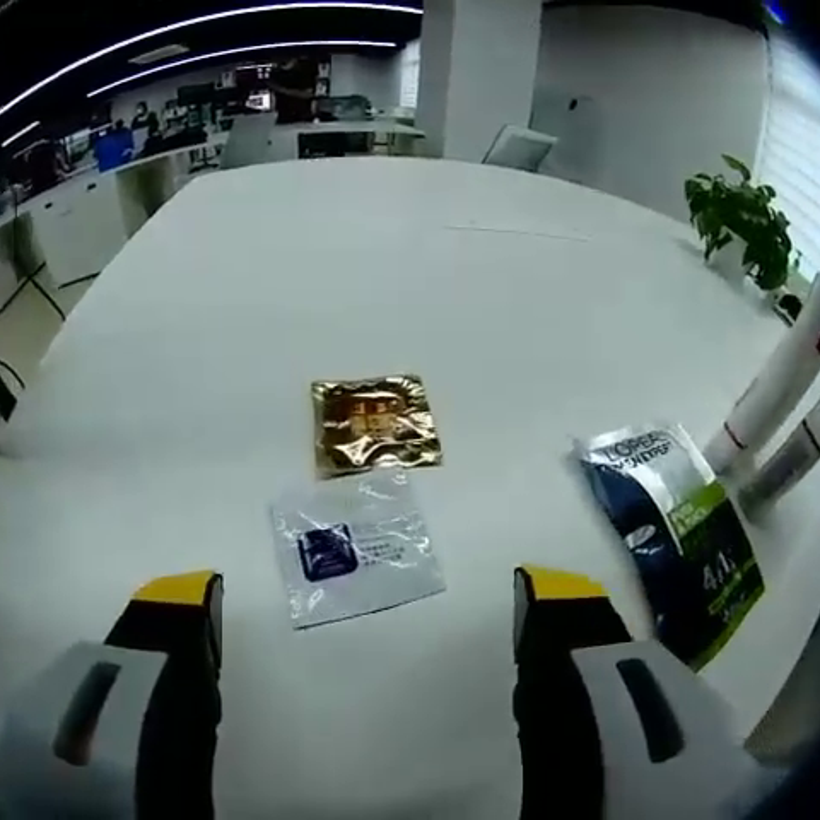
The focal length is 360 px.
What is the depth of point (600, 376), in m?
0.226
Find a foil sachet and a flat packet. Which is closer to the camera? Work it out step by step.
Foil sachet: pixel (373, 422), depth: about 19.5 cm
Flat packet: pixel (352, 547), depth: about 14.9 cm
Compare the depths: 14.9 < 19.5
Closer to the camera: flat packet
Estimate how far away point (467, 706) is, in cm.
10.1
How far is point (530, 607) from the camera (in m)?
0.077
